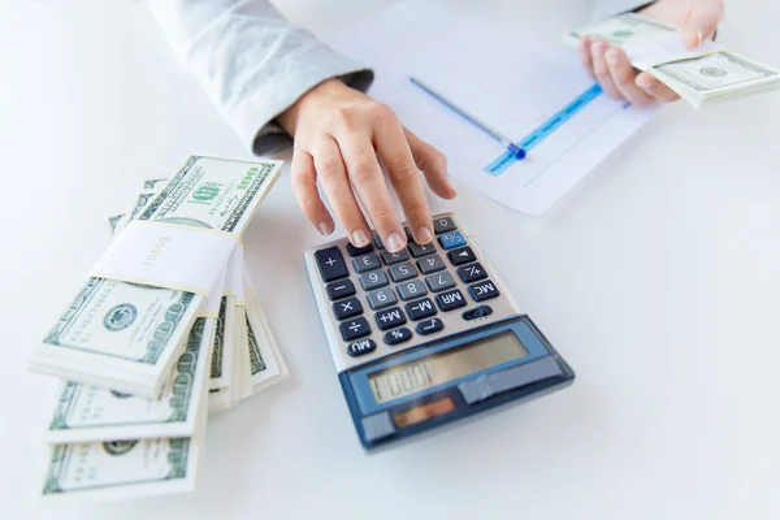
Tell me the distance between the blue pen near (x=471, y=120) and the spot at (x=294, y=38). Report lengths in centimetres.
14.7 cm
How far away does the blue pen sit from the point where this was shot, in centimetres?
60.7 cm
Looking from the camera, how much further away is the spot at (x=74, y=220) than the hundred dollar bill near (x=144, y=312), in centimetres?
9.5 cm
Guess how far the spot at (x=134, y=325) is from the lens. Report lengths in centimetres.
42.4 cm
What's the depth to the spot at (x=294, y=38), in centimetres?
61.5 cm
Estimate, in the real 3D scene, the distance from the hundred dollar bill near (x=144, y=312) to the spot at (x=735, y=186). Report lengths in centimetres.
38.4 cm
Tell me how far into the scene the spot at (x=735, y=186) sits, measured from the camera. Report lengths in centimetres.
54.3 cm
